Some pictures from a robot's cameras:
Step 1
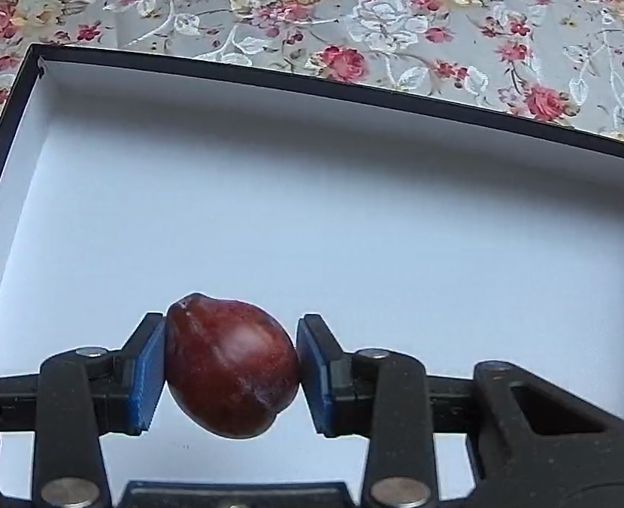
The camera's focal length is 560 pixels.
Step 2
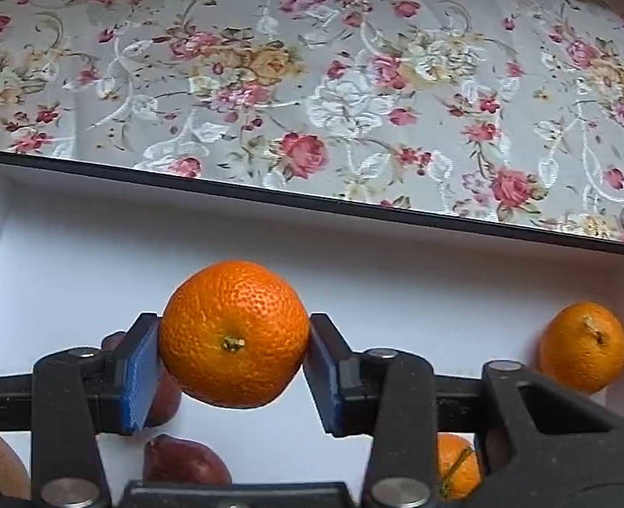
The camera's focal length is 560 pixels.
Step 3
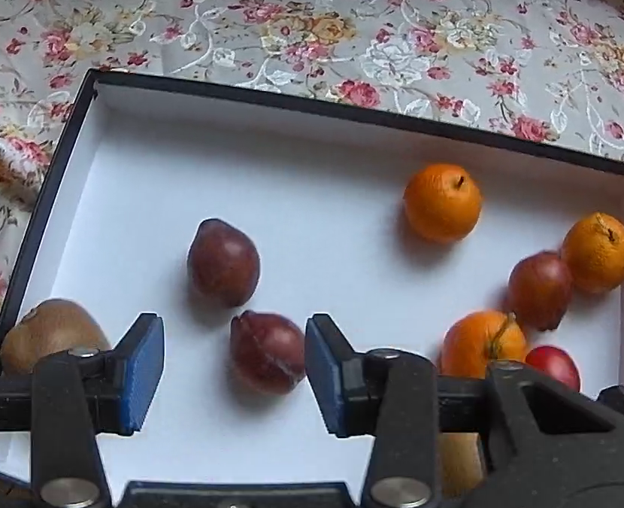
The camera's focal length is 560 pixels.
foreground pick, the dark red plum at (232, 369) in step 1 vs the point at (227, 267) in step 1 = dark red plum at (232, 369) in step 1
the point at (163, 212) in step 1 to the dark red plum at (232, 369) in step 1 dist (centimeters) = 14.1
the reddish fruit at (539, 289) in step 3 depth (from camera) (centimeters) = 26.6
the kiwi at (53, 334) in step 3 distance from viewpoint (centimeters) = 22.4
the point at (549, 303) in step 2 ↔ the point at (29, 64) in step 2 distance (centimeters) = 31.5
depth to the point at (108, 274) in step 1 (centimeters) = 24.3
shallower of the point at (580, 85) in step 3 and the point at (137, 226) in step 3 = point at (137, 226) in step 3
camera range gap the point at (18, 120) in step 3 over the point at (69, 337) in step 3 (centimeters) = 7.9
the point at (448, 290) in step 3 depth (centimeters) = 29.1
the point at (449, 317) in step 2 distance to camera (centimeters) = 25.9
